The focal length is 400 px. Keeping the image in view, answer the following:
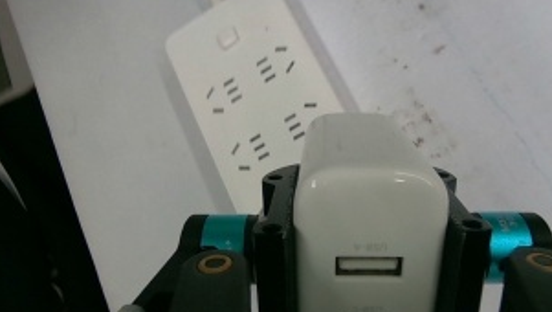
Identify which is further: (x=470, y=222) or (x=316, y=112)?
(x=316, y=112)

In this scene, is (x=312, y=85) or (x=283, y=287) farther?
(x=312, y=85)

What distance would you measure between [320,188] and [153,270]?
24.6 cm

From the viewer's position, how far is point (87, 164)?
32.5 cm

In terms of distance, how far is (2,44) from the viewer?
4.774 ft

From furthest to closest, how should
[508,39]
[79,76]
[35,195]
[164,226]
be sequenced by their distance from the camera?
1. [35,195]
2. [79,76]
3. [164,226]
4. [508,39]

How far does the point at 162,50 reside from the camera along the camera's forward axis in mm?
318

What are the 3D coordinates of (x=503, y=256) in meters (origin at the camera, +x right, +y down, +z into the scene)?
(0.047, 0.021, 0.077)

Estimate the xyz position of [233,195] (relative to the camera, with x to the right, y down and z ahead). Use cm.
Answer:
(-2.5, 2.4, 24.7)

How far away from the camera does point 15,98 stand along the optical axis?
494 millimetres

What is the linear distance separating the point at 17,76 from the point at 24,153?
1143mm

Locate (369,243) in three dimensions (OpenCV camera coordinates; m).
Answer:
(0.019, 0.017, 0.077)

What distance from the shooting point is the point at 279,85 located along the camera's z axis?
9.79 inches

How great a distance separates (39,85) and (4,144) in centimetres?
15.8

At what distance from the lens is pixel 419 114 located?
24.4 centimetres

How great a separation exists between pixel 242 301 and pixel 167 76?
275 millimetres

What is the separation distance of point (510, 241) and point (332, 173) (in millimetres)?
40

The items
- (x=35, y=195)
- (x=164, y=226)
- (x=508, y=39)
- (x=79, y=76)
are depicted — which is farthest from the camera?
(x=35, y=195)

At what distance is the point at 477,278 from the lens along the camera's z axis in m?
0.07

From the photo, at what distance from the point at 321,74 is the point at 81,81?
0.687 ft

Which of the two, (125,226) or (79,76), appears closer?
(125,226)

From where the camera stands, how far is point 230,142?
0.25 meters

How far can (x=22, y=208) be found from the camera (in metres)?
0.44
